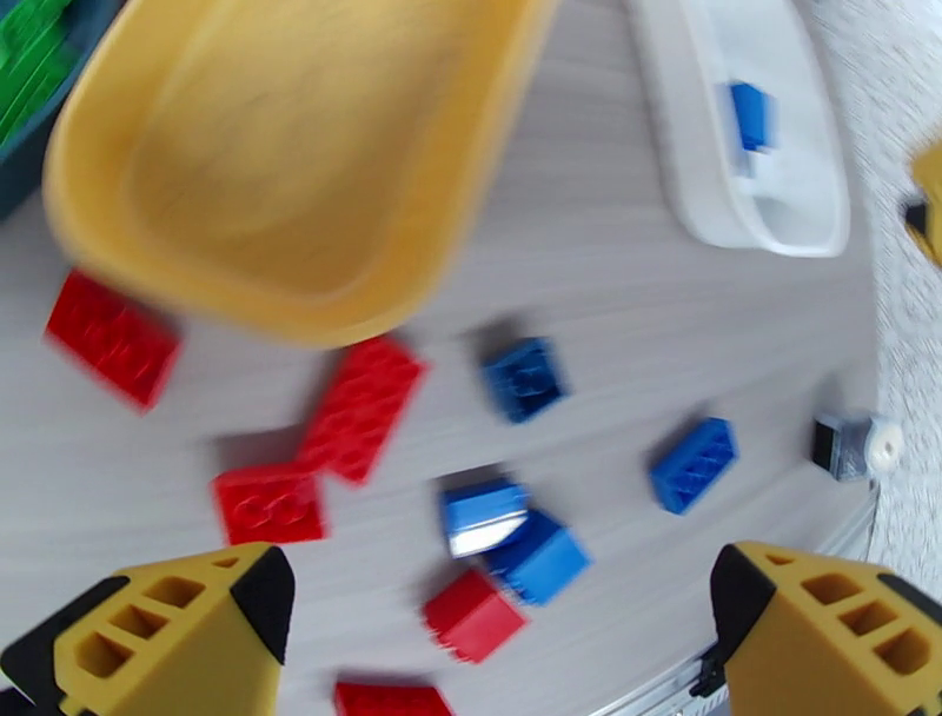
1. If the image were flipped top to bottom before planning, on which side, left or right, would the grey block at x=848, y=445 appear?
Right.
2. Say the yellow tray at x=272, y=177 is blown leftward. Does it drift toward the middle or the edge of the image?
The edge.
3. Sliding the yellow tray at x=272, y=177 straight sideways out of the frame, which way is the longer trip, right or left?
Right.
